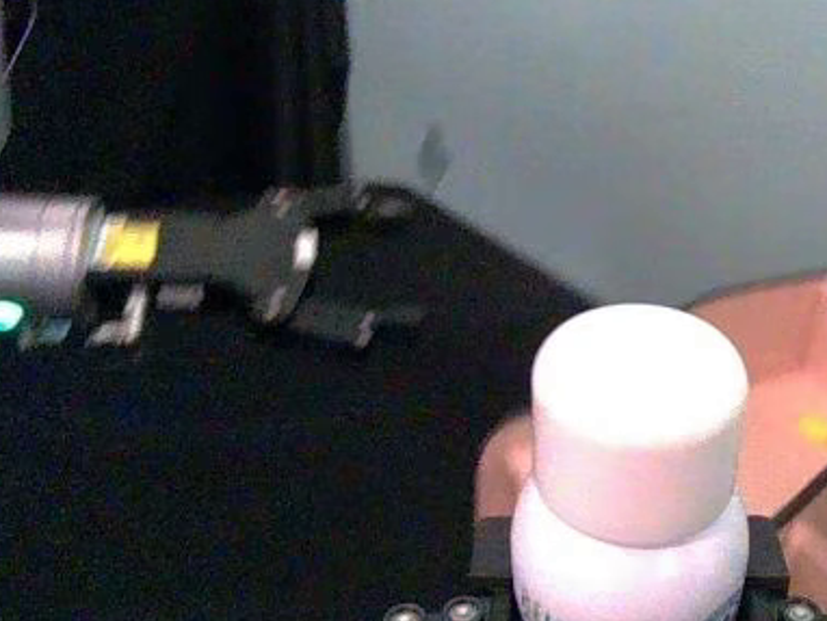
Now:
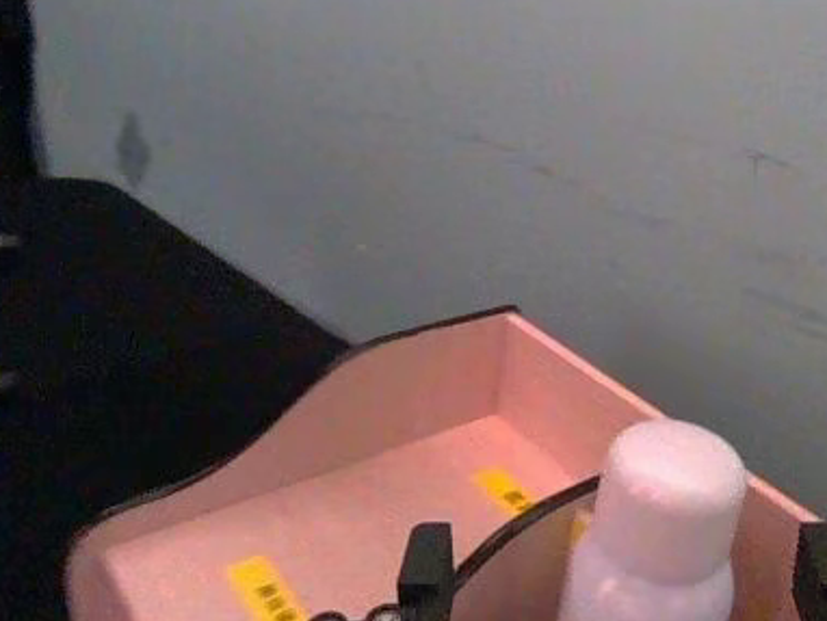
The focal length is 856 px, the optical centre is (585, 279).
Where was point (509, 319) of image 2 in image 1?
[825, 281]
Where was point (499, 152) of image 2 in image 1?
[796, 140]
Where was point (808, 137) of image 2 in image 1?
out of view
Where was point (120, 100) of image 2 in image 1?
[425, 114]
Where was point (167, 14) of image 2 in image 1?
[476, 36]
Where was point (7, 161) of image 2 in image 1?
[324, 170]
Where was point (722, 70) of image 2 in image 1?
out of view
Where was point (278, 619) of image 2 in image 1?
hidden
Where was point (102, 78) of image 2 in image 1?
[410, 96]
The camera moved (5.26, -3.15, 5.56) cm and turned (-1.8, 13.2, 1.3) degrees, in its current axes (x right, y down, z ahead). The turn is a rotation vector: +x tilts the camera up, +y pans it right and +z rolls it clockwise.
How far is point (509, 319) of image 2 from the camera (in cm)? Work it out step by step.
Match in image 1: (825, 281)
Lens distortion: small
With the camera's turn undone = (825, 281) rotated by (1.8, -13.2, -1.3) degrees = (622, 251)
Disparity in x = 622 - 509 = 113 px
Pixels from centre = 622 - 585 = 37 px
Depth = (focal length * move right - pixels from centre * move ahead) / disparity = (856 * 5.26 - 37 * 5.56) / 113 = (4502.56 - 205.72) / 113 = 4296.84 / 113 = 38.0 cm
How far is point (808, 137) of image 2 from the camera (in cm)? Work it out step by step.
Match in image 1: out of view, so can't triangulate
Depth by eye ≈ 34.9 cm
